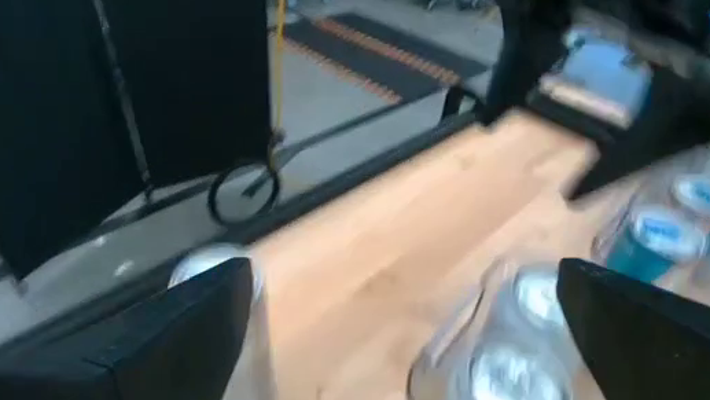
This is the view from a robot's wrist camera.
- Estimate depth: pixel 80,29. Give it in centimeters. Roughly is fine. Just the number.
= 139
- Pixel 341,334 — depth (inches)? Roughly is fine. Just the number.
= 15
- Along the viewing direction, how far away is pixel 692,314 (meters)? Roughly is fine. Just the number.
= 0.07
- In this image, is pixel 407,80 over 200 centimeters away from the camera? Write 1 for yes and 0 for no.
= 1
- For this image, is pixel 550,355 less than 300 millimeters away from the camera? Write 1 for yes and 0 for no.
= 1
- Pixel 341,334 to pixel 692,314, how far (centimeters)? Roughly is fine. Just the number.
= 34
